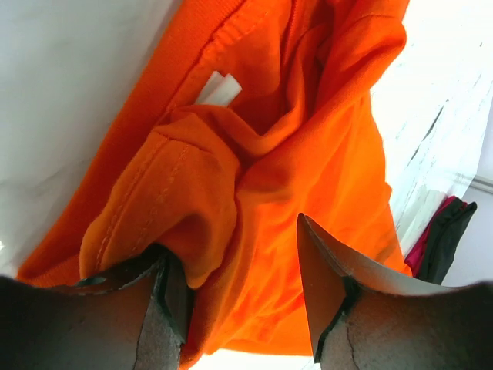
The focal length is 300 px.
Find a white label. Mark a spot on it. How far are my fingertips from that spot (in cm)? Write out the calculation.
Where the fingertips would meet: pixel (247, 224), depth ≈ 14.9 cm
White label: pixel (217, 88), depth ≈ 12.3 cm
Forward = object depth − fingertip depth = 12.3 − 14.9 = -2.6 cm
Right of the fingertips ≈ -1.2 cm
Down from the fingertips ≈ -5.9 cm
Straight-line distance = √(forward² + right² + down²) = √((-2.6)² + (-1.2)² + (-5.9)²) = 6.6 cm
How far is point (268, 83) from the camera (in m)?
0.135
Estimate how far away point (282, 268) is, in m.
0.187
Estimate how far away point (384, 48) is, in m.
0.137
